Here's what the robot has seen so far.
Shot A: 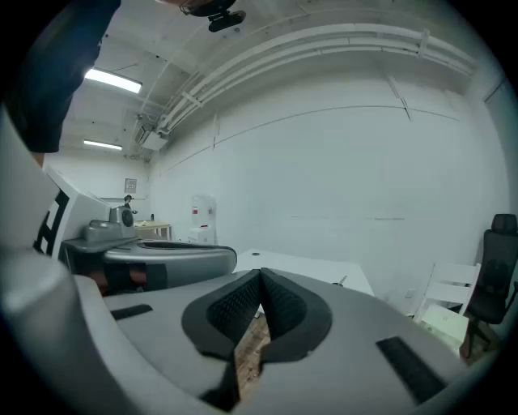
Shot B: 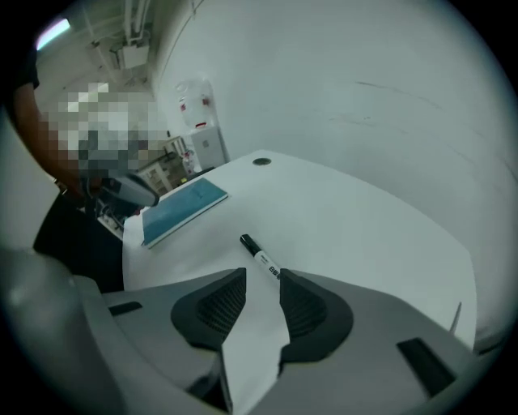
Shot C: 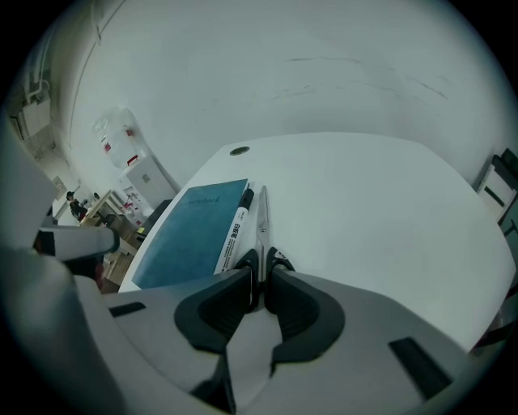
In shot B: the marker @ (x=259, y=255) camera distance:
16.2 cm
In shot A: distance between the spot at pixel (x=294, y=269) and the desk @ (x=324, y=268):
20.6 cm
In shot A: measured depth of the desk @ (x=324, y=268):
69.6 cm
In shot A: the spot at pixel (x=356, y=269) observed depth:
62.1 cm
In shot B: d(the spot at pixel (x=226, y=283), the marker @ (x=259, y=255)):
9.3 cm
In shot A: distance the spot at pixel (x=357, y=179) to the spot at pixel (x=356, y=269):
71.3 cm
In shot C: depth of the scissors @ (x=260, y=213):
17.0 cm
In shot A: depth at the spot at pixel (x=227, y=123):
160.9 cm
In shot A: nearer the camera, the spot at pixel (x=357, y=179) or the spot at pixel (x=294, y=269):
the spot at pixel (x=294, y=269)
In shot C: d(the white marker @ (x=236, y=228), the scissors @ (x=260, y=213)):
4.3 cm
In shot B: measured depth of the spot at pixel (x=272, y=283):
14.7 cm
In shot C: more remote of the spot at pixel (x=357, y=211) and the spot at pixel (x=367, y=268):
the spot at pixel (x=357, y=211)
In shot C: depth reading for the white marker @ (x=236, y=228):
14.6 cm
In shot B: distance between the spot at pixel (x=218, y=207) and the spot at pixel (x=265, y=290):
19.5 cm
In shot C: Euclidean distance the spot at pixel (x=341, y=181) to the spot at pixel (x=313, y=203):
7.7 cm
